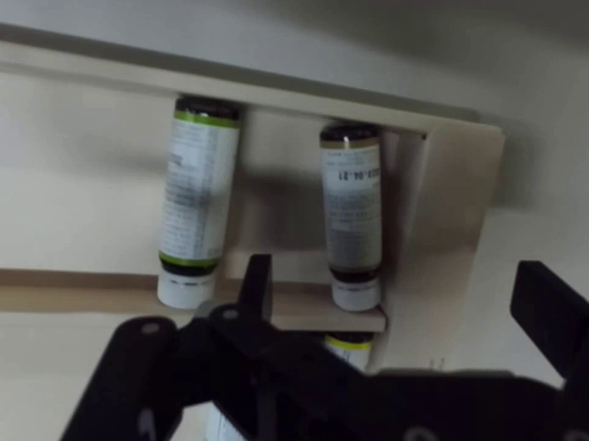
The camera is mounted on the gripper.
[request] What's the depth of the divider at <308, 311> in this frame?
[reply] about 19.2 cm
[request] Need depth of the point at <176, 161> from the camera.
[reply] about 16.8 cm
[request] How far is the bottle at <351, 209> from where the picture was taken?
[reply] about 17.8 cm
[request] More than 10 cm between the camera and the point at <380, 339>? (yes/no)
[reply] yes
